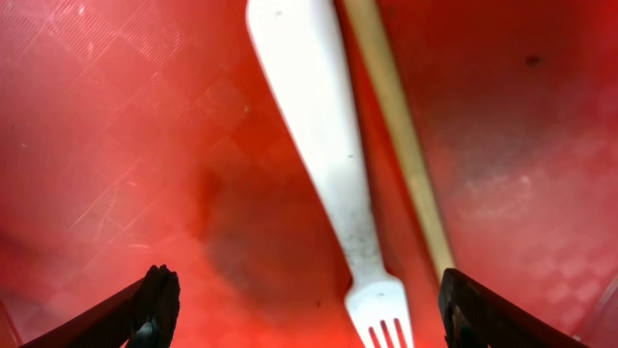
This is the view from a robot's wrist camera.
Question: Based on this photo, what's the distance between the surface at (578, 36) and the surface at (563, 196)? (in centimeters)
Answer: 6.2 centimeters

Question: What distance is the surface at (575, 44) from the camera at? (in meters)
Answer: 0.099 meters

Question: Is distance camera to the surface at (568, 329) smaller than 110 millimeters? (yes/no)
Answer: No

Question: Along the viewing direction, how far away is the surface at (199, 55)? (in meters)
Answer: 0.085 meters

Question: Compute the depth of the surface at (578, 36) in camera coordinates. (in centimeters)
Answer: 9.7 centimeters

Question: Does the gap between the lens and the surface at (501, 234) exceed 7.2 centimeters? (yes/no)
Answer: Yes

